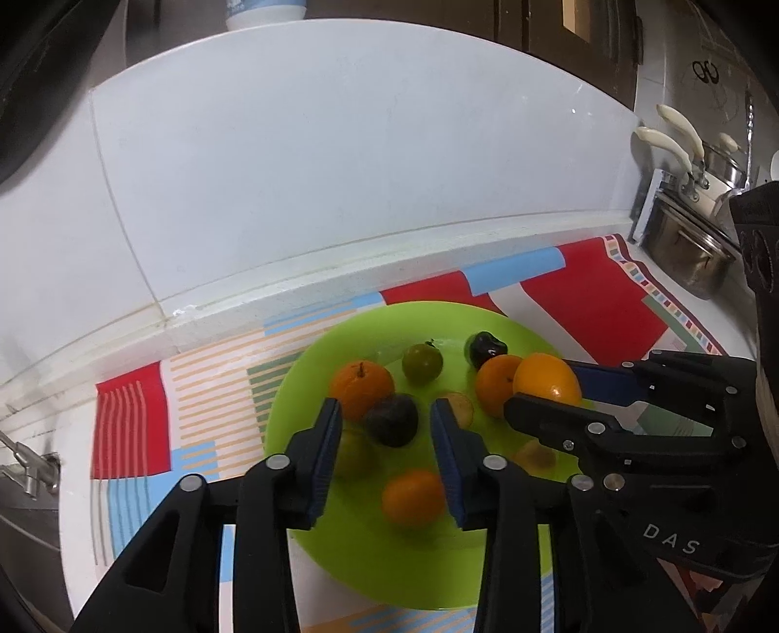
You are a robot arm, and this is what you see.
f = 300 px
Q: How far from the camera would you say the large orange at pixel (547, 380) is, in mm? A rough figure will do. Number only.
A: 118
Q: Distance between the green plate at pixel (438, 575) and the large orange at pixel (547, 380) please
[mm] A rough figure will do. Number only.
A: 110
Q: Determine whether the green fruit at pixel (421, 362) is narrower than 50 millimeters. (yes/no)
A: Yes.
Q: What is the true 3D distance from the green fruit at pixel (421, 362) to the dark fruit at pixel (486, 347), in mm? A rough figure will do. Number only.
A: 47
